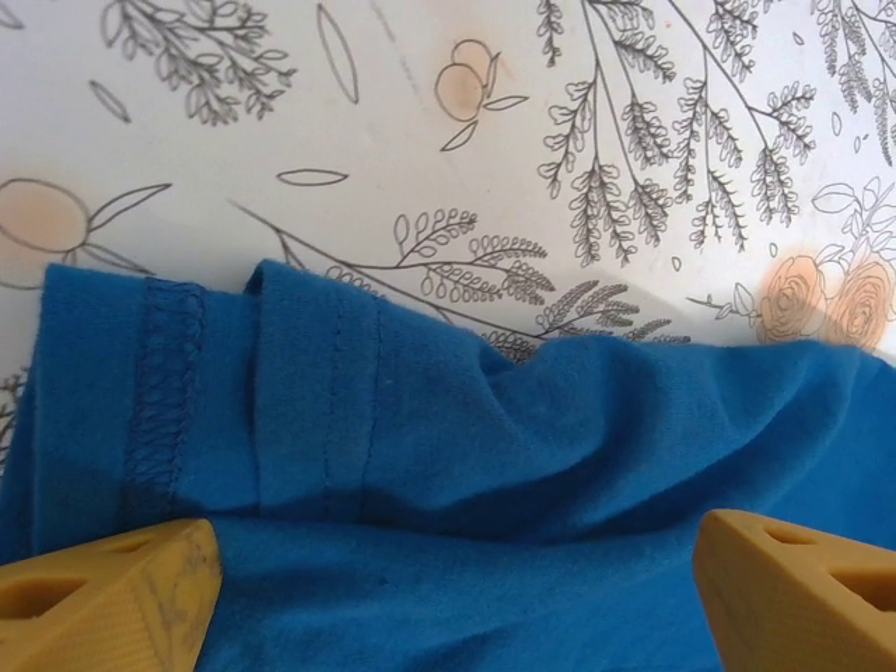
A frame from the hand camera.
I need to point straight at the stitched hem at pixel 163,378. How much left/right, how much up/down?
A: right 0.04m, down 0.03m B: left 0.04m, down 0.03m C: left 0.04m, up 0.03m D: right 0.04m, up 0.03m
C
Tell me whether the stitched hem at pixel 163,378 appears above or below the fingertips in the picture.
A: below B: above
B
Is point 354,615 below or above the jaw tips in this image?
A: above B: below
B
